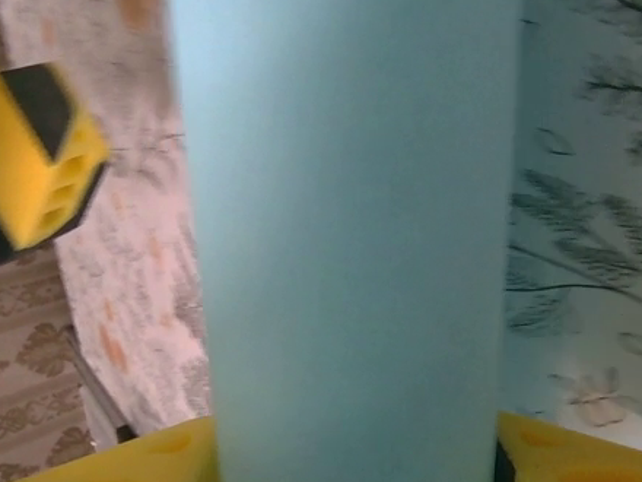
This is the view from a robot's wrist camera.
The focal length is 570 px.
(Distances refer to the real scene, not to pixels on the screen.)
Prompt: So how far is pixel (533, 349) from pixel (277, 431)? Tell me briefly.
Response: Estimated: 2.5 inches.

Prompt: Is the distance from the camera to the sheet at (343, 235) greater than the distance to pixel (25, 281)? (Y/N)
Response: N

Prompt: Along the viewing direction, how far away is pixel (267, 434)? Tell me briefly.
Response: Depth: 2.7 inches.

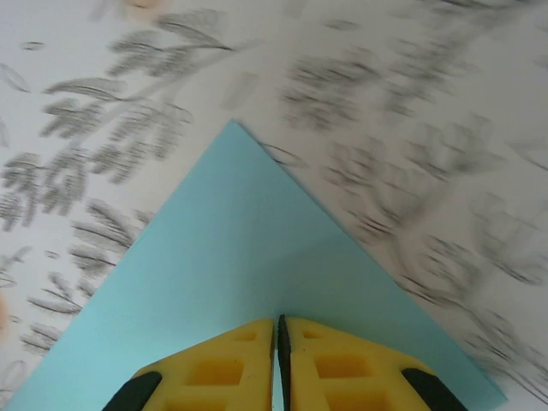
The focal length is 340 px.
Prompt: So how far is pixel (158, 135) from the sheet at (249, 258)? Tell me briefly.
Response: Estimated: 1.7 inches.

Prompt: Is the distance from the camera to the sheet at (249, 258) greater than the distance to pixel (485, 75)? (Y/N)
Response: Y

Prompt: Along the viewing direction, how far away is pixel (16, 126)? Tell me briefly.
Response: Depth: 4.3 inches.

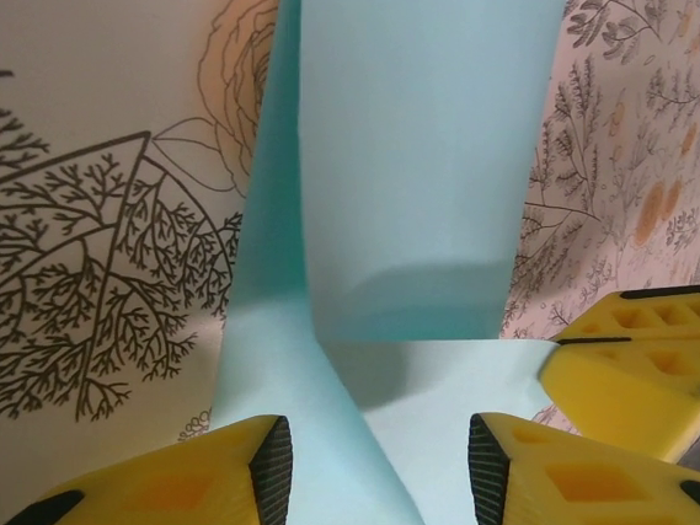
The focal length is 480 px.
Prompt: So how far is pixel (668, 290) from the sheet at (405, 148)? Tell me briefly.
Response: Estimated: 4.1 inches.

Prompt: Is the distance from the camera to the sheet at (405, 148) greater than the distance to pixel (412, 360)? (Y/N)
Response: N

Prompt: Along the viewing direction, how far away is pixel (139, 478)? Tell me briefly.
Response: Depth: 2.7 inches.

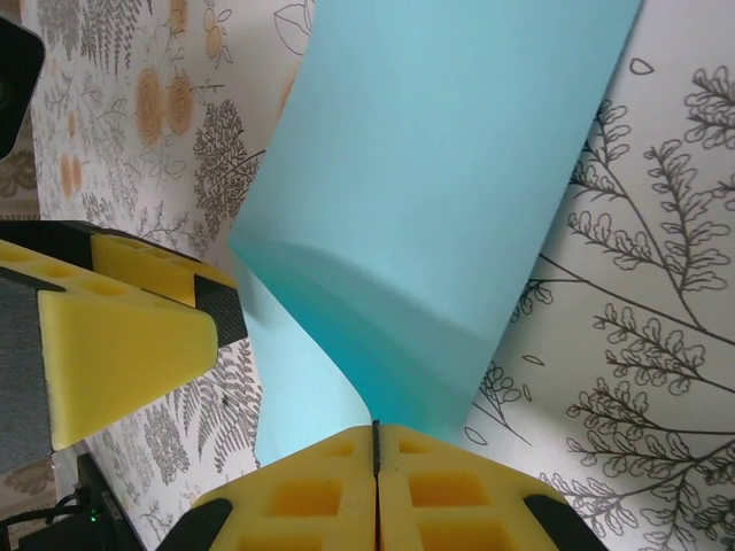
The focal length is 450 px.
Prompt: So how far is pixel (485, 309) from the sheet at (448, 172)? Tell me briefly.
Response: Estimated: 1.3 inches.

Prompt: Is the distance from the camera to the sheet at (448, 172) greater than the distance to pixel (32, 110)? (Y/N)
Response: N

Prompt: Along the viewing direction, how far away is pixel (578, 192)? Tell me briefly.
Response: Depth: 3.5 inches.

